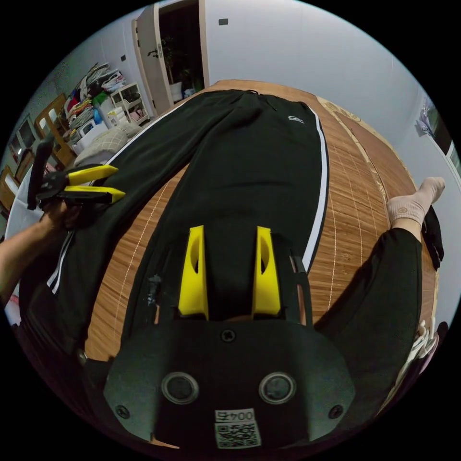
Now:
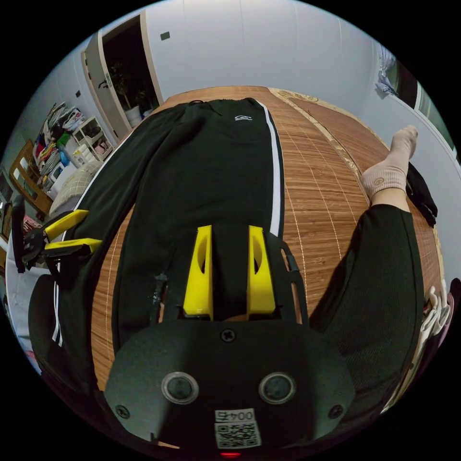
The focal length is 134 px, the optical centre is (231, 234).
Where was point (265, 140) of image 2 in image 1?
[315, 145]
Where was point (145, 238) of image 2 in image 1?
[199, 197]
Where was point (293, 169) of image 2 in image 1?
[335, 176]
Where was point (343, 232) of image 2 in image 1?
[366, 240]
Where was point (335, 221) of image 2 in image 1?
[362, 229]
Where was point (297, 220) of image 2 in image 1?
[334, 218]
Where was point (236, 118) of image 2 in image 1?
[289, 117]
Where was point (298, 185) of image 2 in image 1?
[338, 190]
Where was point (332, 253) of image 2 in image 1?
[356, 254]
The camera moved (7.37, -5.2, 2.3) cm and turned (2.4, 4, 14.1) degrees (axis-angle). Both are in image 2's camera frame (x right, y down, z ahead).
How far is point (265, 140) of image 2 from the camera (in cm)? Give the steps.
Same point in image 1: (315, 145)
Lens distortion: too large to triangulate
Depth by eye ~ 35.0 cm
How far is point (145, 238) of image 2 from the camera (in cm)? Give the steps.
Same point in image 1: (199, 197)
Lens distortion: too large to triangulate
Depth by eye ~ 23.7 cm
